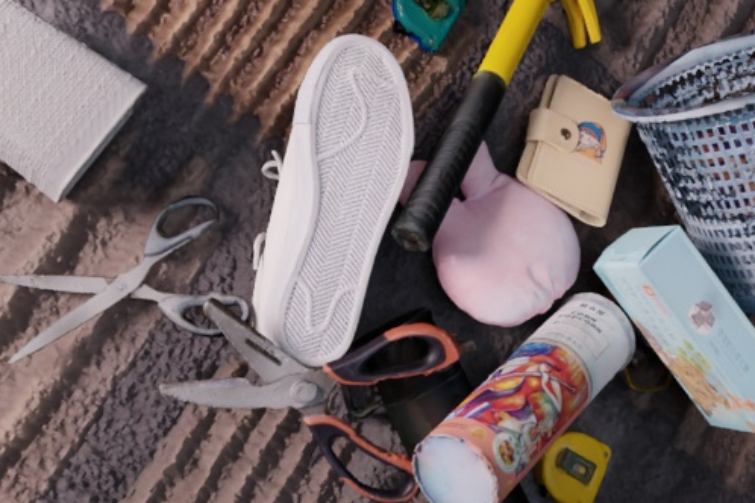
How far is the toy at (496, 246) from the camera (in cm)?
108.4
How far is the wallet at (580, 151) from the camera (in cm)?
112.4
